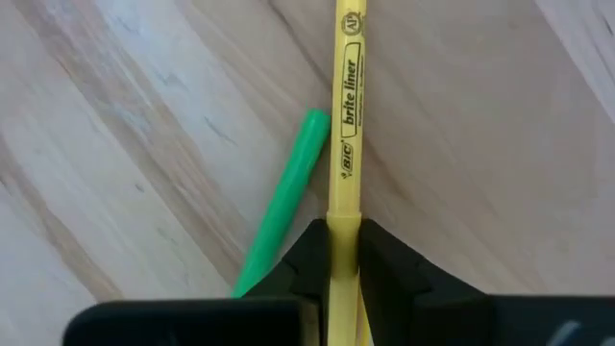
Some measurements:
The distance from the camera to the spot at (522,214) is 8.7 cm.
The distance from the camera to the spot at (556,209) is 8.6 cm.
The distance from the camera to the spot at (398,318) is 6.7 cm.
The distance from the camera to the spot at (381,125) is 8.6 cm.
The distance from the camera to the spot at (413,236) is 9.1 cm.
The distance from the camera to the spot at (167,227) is 9.7 cm.
